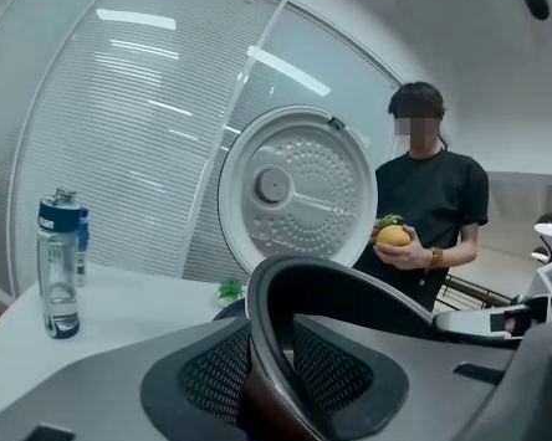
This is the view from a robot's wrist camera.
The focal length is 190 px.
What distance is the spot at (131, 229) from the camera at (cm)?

74.8 cm

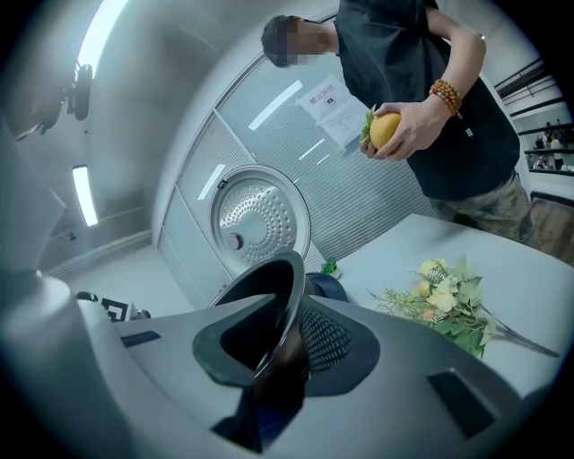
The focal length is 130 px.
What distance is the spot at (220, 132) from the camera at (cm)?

102.9 cm

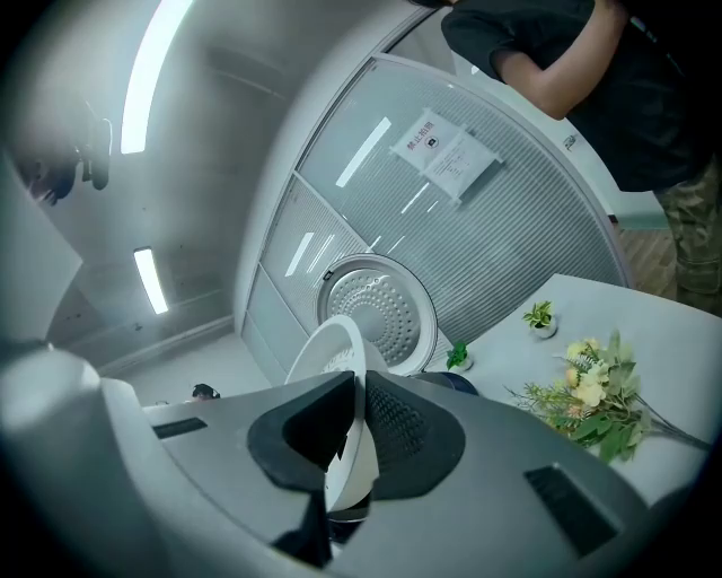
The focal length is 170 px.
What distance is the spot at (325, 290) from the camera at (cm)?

37.0 cm

